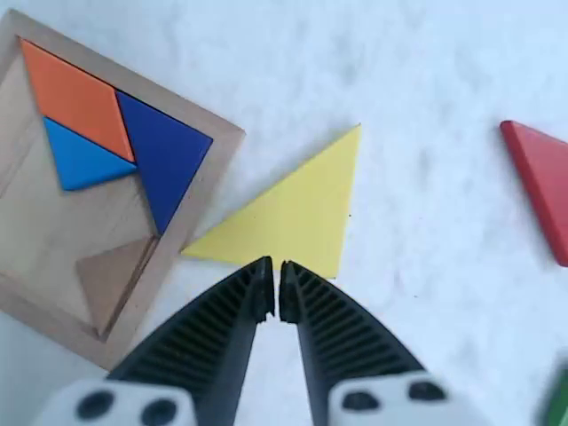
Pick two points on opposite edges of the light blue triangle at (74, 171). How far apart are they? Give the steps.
True size ≈ 2.4 cm
Endpoints: (65, 189), (90, 141)
Apparent size = √((90 − 65)² + (189 − 141)²) = 54 px
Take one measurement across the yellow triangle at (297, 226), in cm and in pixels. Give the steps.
True size ≈ 4.7 cm
Endpoints: (271, 189), (333, 276)
Apparent size = √((333 − 271)² + (276 − 189)²) = 107 px
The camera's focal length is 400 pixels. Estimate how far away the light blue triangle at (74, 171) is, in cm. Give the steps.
Depth = focal length × true size ÷ apparent size = 400 × 2.4 ÷ 54 = 17.8 cm
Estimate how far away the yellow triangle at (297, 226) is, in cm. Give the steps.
Depth = focal length × true size ÷ apparent size = 400 × 4.7 ÷ 107 = 17.6 cm
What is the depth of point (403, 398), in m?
0.07
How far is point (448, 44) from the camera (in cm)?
17.6
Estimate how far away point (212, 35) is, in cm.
17.8
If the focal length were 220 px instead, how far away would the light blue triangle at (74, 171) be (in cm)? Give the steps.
Depth = focal length × true size ÷ apparent size = 220 × 2.4 ÷ 54 = 9.8 cm
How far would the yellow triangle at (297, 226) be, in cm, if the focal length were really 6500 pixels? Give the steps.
Depth = focal length × true size ÷ apparent size = 6500 × 4.7 ÷ 107 = 285.5 cm
